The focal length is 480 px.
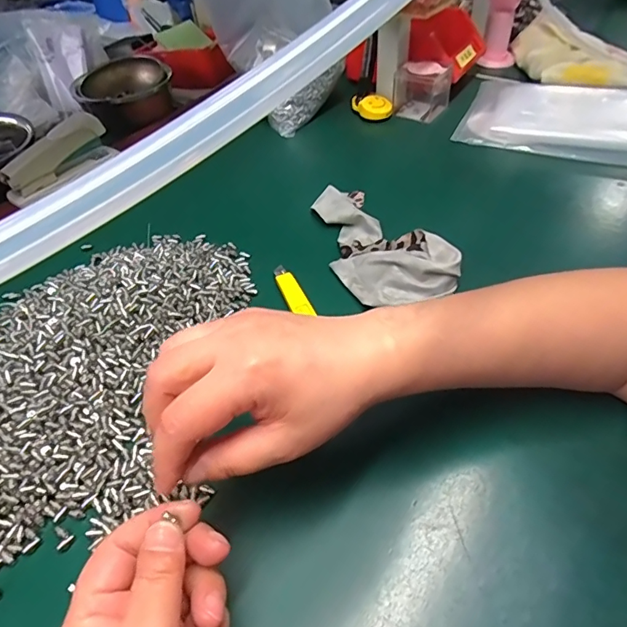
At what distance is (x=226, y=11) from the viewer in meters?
0.606

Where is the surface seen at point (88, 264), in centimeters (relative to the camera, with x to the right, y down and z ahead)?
(-21.3, -4.7, 45.1)

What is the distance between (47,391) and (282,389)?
0.202 m

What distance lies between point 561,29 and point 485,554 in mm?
762

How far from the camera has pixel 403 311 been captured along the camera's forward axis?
0.262 m

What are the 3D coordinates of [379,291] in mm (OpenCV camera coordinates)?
(53, -17, 382)

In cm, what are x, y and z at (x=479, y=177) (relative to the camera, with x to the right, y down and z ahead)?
(18.1, -14.8, 51.9)

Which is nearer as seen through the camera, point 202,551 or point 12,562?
point 202,551

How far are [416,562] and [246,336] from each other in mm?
156

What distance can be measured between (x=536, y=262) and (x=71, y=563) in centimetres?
46.6

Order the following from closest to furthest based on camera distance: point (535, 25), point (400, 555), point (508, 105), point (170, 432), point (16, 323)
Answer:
point (170, 432) < point (400, 555) < point (16, 323) < point (508, 105) < point (535, 25)

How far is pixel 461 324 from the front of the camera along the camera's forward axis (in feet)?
0.852

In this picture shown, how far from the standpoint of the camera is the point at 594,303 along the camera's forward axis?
28.2 cm

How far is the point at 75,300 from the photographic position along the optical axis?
37.9 centimetres

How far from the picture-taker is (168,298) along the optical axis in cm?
38.9

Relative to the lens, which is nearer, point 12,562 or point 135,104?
point 12,562

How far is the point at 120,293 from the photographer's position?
0.384 metres

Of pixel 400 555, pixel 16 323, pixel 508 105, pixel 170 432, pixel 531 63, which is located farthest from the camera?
pixel 531 63

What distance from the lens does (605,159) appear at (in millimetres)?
509

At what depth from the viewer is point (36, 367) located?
335mm

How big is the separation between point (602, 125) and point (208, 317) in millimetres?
486

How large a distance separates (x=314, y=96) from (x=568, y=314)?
46.8 centimetres

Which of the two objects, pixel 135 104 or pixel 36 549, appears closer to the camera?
pixel 36 549
